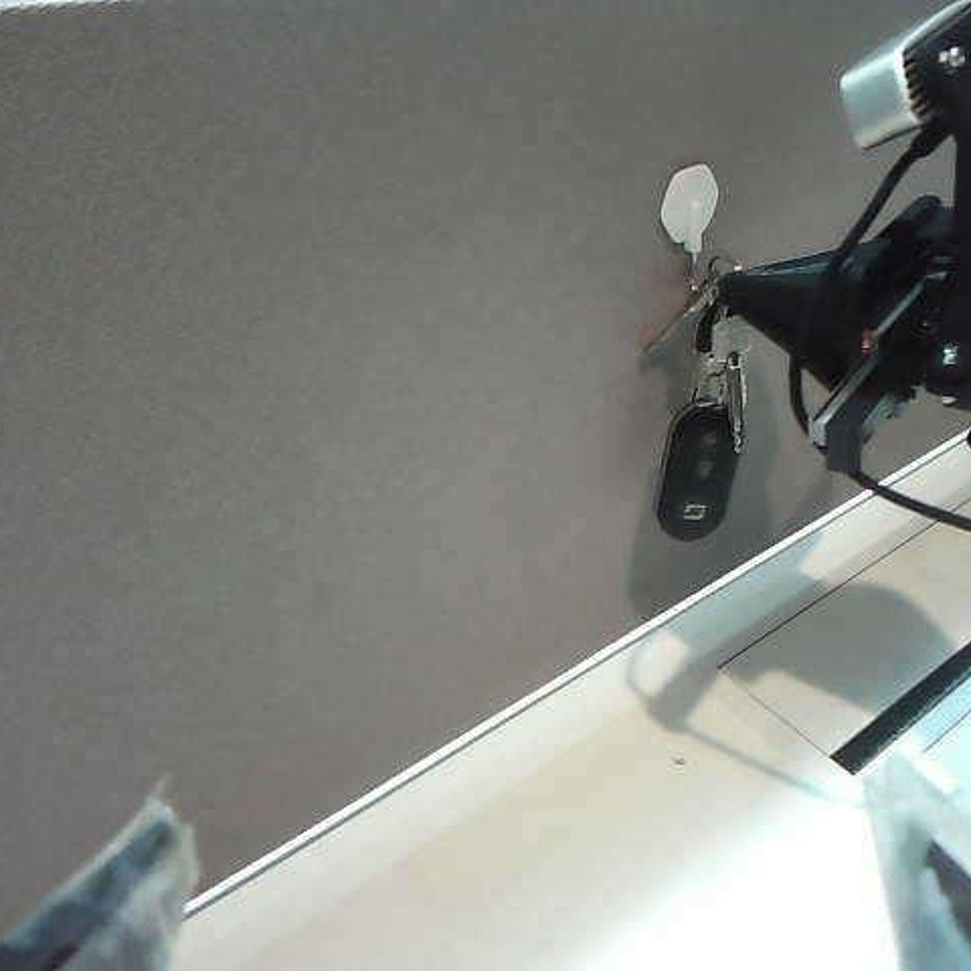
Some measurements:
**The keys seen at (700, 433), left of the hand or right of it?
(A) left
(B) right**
B

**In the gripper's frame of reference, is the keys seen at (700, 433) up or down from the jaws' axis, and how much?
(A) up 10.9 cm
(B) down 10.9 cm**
B

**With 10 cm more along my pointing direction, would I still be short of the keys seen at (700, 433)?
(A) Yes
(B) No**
A

